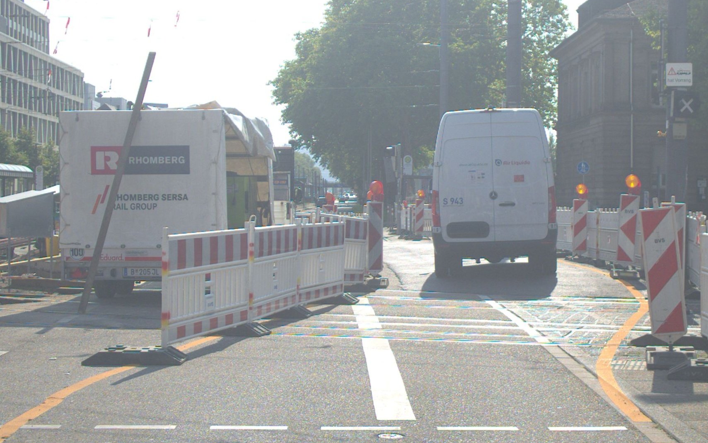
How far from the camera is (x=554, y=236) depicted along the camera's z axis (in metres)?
21.6

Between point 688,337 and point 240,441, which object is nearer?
point 240,441

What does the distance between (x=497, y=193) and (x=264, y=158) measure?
3606 mm

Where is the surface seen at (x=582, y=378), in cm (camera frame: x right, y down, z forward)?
(179, 123, 1113)

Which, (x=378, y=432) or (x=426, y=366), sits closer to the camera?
(x=378, y=432)

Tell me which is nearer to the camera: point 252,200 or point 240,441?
point 240,441

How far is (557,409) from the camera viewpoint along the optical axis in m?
9.69

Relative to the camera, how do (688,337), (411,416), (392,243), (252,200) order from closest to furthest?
(411,416), (688,337), (252,200), (392,243)

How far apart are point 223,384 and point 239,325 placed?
2.58 metres

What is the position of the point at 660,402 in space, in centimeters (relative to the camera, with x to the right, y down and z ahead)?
(212, 124, 982)

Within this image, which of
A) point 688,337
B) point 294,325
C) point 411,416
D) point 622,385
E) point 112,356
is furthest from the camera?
point 294,325

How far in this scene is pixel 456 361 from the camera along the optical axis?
478 inches

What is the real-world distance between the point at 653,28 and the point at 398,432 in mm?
61566

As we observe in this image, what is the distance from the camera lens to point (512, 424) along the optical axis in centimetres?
910

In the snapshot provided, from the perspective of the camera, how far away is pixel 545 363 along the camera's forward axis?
11982 mm

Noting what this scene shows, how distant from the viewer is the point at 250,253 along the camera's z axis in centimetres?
1359

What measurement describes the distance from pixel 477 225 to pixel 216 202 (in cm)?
562

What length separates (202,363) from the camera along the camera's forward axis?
12012mm

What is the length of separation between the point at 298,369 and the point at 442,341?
8.03 ft

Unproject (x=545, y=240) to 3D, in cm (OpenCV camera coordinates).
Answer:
(292, 29, 2166)

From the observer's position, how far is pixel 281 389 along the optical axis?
34.5ft

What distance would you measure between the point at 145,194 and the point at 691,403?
904 cm

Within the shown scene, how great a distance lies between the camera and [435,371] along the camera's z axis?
11446mm
